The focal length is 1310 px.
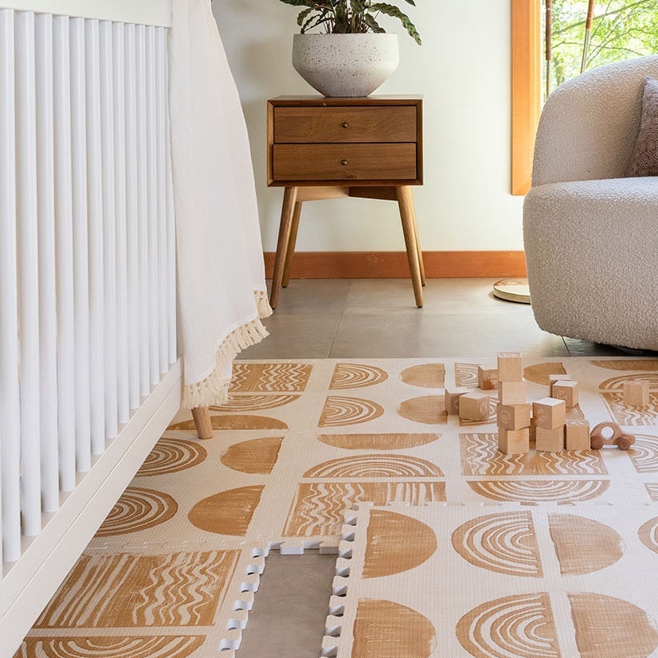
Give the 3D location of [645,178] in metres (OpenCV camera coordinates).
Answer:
(0.78, -0.37, 3.18)

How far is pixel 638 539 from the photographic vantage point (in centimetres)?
185

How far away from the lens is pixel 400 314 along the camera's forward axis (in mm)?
3693

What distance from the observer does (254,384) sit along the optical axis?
286 centimetres

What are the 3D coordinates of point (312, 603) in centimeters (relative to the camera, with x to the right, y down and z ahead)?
(-2, 35, 170)

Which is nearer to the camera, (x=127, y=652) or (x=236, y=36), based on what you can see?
(x=127, y=652)

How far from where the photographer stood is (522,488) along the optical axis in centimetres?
211

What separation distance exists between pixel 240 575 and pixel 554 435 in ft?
2.42

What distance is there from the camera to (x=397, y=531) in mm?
1906

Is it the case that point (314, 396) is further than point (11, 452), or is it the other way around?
point (314, 396)

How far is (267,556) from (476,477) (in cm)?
46

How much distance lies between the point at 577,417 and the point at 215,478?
2.33 ft

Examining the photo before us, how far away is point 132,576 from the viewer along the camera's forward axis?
1.80 meters

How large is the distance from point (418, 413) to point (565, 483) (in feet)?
1.67

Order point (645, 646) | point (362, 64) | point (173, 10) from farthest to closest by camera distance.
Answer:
point (362, 64) → point (173, 10) → point (645, 646)

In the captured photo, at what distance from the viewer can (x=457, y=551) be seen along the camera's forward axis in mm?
1824

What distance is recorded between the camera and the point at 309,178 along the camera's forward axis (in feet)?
12.7

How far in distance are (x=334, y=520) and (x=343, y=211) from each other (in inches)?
98.6

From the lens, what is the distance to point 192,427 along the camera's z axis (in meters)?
2.55

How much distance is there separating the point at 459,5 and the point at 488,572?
285 centimetres

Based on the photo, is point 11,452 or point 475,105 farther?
point 475,105

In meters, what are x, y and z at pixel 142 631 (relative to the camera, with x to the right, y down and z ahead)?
(-0.23, 0.37, 1.62)

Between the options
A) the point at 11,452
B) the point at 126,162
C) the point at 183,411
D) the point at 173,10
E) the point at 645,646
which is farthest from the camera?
the point at 183,411
